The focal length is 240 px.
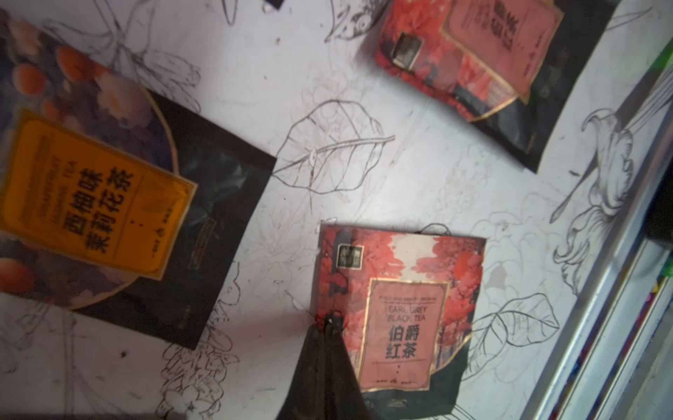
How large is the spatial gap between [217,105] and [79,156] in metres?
0.04

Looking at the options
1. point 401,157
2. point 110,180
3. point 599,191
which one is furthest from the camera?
point 599,191

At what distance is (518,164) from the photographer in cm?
10.5

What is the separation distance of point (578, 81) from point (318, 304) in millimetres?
146

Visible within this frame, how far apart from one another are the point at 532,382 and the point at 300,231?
15.4 cm

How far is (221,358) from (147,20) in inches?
4.46

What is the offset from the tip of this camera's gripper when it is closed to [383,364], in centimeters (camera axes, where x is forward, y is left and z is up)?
(0.6, -2.5, -1.3)

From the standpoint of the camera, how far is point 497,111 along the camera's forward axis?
9.4 centimetres

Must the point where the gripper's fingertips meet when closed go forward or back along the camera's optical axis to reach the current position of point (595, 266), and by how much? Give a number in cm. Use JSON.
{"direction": "forward", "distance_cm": 2.9}

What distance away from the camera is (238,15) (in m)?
0.08

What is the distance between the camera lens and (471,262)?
0.337 ft

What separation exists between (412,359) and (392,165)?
0.08 meters

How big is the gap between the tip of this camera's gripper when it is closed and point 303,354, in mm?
20

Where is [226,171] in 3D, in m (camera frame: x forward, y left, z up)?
(0.080, 0.033, 0.011)

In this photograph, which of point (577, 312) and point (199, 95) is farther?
point (577, 312)

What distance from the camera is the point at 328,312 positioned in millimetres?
95

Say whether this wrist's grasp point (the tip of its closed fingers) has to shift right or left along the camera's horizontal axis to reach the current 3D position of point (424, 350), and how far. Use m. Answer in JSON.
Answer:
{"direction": "right", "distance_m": 0.044}

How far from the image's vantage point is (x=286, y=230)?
0.297ft

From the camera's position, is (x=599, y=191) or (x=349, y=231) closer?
(x=349, y=231)

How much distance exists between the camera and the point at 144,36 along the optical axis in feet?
0.24

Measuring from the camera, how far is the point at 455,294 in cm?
10.3

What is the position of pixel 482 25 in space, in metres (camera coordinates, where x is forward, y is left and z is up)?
(0.088, -0.059, 0.063)

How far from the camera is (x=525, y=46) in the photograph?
9.3 centimetres

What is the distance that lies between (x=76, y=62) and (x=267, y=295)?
0.09m

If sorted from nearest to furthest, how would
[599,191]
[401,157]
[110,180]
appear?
[110,180]
[401,157]
[599,191]

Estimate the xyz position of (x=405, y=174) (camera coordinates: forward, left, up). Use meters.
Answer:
(0.096, -0.033, 0.012)

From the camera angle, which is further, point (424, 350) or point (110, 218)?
point (424, 350)
